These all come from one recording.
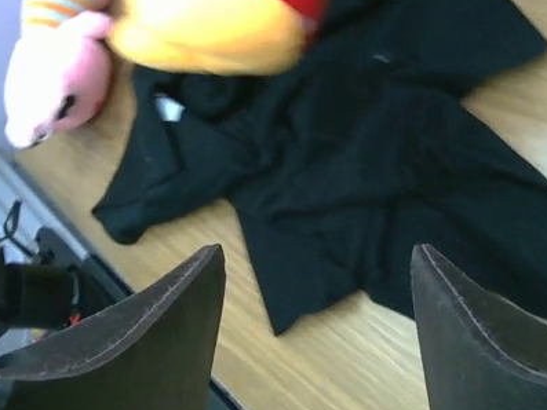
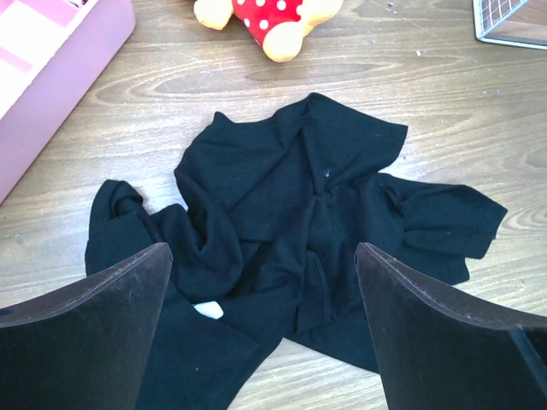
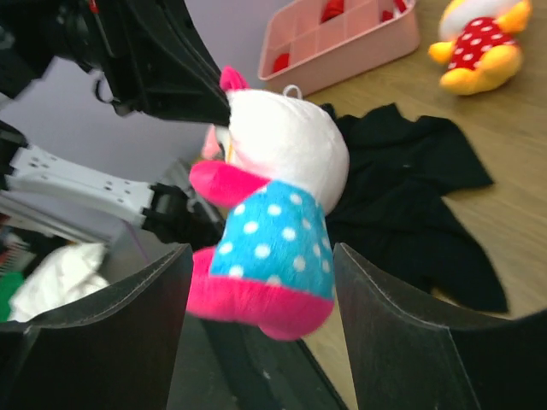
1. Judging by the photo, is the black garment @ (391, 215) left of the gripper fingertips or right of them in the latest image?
Right
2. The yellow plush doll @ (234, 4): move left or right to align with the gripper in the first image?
Right
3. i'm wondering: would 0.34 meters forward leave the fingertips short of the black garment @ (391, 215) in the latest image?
No
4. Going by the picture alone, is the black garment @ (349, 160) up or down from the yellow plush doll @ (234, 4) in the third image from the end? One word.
Down
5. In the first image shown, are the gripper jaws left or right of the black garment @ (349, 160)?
Left
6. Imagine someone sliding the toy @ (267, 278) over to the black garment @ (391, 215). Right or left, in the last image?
Right
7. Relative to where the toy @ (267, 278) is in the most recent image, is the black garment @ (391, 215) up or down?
Up
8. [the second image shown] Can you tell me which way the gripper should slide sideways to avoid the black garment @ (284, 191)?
Left
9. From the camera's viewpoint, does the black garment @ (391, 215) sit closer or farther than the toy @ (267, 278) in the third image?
Farther
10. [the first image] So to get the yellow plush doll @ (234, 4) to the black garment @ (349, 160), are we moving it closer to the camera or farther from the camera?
Farther
